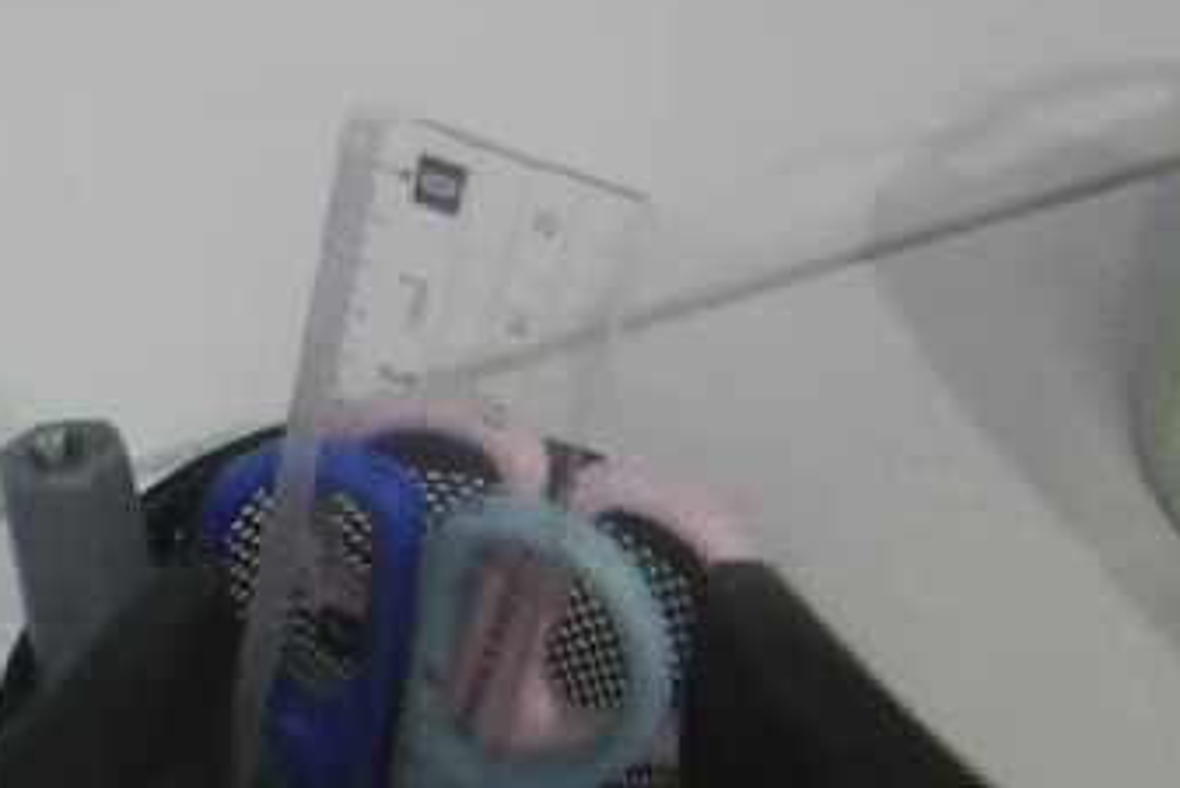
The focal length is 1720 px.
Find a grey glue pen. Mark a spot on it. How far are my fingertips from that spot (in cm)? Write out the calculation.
Where the fingertips would meet: pixel (460, 682), depth ≈ 12.0 cm
Grey glue pen: pixel (68, 520), depth ≈ 15.0 cm
Forward = object depth − fingertip depth = 15.0 − 12.0 = 3.0 cm
Right of the fingertips ≈ -3.4 cm
Down from the fingertips ≈ -0.6 cm
Straight-line distance = √(forward² + right² + down²) = √(3.0² + (-3.4)² + (-0.6)²) = 4.6 cm
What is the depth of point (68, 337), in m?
0.32
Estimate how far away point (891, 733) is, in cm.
9.3
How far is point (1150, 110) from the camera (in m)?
0.41
